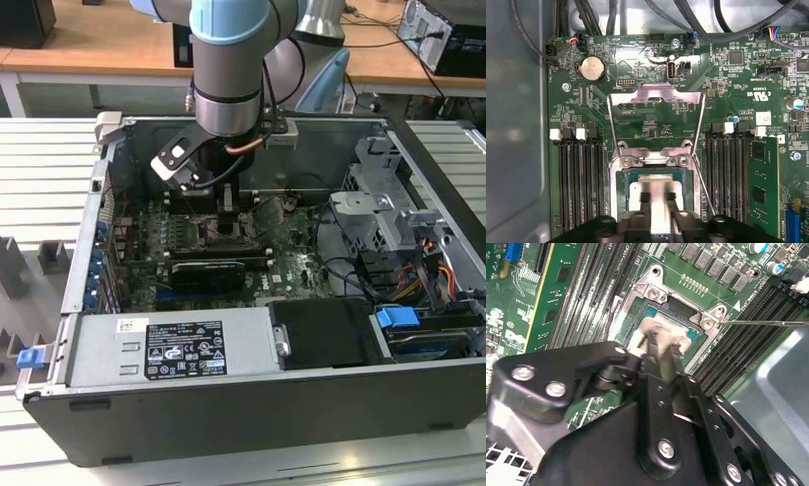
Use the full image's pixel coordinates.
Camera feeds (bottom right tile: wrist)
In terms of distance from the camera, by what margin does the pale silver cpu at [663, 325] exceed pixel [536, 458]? around 9.4cm
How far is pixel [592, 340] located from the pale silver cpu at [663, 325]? around 5.8cm
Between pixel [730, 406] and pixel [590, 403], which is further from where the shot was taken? pixel [590, 403]
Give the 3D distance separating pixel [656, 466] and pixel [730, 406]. around 7.3cm
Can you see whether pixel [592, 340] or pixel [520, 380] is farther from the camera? pixel [592, 340]
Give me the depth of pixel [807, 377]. around 14.0cm
